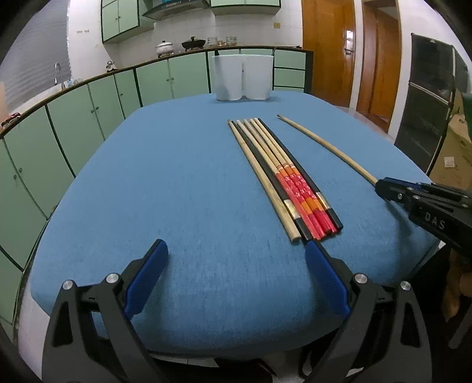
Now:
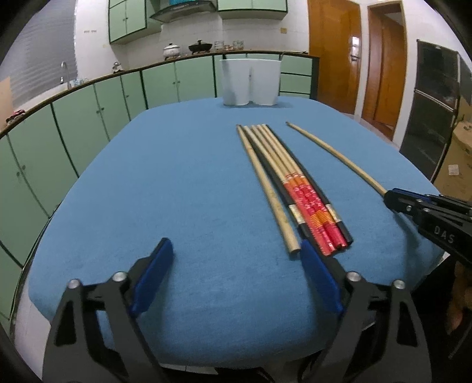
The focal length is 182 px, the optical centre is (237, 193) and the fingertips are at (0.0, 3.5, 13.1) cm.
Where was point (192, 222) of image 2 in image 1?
[187, 218]
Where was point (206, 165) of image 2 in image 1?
[200, 159]
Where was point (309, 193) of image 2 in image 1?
[300, 182]
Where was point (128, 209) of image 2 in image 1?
[124, 206]
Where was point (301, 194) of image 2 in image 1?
[292, 183]
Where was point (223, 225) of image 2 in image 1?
[219, 220]
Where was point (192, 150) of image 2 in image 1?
[185, 146]
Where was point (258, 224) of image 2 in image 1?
[254, 217]
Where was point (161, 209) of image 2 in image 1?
[157, 205]
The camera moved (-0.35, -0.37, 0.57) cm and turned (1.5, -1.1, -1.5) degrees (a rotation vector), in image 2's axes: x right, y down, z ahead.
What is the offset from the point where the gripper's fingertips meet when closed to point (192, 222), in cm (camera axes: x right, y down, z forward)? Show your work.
In image 1: (187, 218)
Lens distortion: small
Corrected for the turn = (187, 218) rotated by (-1.5, 1.1, 1.5) degrees = (190, 221)
Parallax in x = 190 − 192 = -2 px, too small to triangulate
Depth by eye ≈ 14.3 cm
Right of the camera = (x − centre x) × depth / focal length = (192 − 237) × 14.3 / 182 = -3.5 cm
Down from the camera = (y − centre y) × depth / focal length = (222 − 193) × 14.3 / 182 = 2.3 cm
From the fingertips = (right, down, depth) − fingertips = (-3.5, 2.3, 14.3) − (0.0, 3.5, 13.1) = (-3.5, -1.2, 1.2) cm
Would closing now pinch that exact spot? no
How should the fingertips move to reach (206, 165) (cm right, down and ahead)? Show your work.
In image 1: (200, 159)
Lens distortion: small
Corrected for the turn = (200, 159) rotated by (-1.5, 1.1, 1.5) degrees = (205, 163)
Parallax in y = 163 − 165 = -2 px, too small to triangulate
Depth by eye ≈ 20.8 cm
Right of the camera = (x − centre x) × depth / focal length = (206 − 237) × 20.8 / 182 = -3.5 cm
Down from the camera = (y − centre y) × depth / focal length = (165 − 193) × 20.8 / 182 = -3.2 cm
From the fingertips = (right, down, depth) − fingertips = (-3.5, -3.2, 20.8) − (0.0, 3.5, 13.1) = (-3.5, -6.7, 7.7) cm
Would closing now pinch that exact spot? no
